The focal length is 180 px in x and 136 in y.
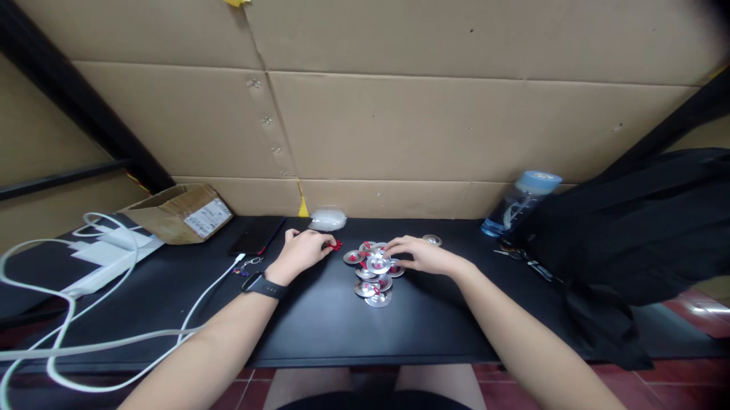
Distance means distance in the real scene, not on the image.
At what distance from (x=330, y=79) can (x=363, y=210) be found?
0.398m

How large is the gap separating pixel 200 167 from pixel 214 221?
0.186 metres

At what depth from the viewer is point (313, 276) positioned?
0.385 metres

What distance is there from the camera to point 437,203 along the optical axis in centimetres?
53.4

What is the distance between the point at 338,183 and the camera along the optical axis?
0.484 meters

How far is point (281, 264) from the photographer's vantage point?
0.316 metres

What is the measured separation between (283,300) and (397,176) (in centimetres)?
43.1

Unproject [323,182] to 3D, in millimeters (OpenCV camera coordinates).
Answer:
(-133, -73, 481)

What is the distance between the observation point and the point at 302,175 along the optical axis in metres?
0.464

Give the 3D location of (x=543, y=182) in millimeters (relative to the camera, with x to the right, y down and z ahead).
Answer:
(375, -59, 393)

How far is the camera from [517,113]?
36.6 centimetres

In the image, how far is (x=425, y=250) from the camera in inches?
13.20

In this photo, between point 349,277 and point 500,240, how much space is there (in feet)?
1.369

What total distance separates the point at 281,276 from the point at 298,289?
0.088 meters

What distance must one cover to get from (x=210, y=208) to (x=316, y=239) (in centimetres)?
33.2

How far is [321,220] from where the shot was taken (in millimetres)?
526

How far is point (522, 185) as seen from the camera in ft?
1.353

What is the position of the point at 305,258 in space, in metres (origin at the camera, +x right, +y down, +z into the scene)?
(-0.126, 0.138, 0.336)
